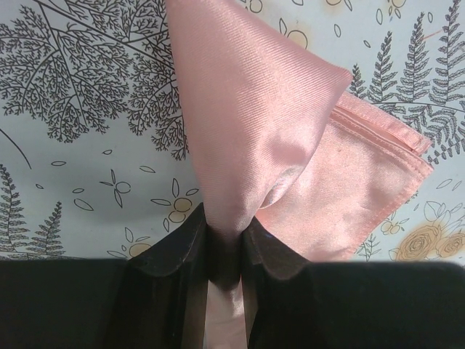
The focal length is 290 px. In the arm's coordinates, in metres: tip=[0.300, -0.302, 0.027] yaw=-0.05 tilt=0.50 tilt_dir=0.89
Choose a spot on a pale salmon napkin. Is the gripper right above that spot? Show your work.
Pale salmon napkin: pixel (293, 153)
Where the gripper would land: (219, 202)
Error right in the image ≈ 0.037 m
Error up in the image ≈ 0.029 m
Image right, in the arm's axes = (cos(yaw), sin(yaw)) = (cos(-0.05), sin(-0.05)) = (0.999, -0.050)
Image up, in the arm's axes = (-sin(yaw), cos(yaw)) = (0.050, 0.999)
Move = error right · image right + error up · image up = 0.037 · (0.999, -0.050) + 0.029 · (0.050, 0.999) = (0.038, 0.027) m
Target = tip + move = (0.300, -0.302) + (0.038, 0.027) = (0.338, -0.275) m
Length of the move = √(0.038² + 0.027²) = 0.047 m
Lined up (within 0.02 m)? 0.047 ≥ 0.02, so no
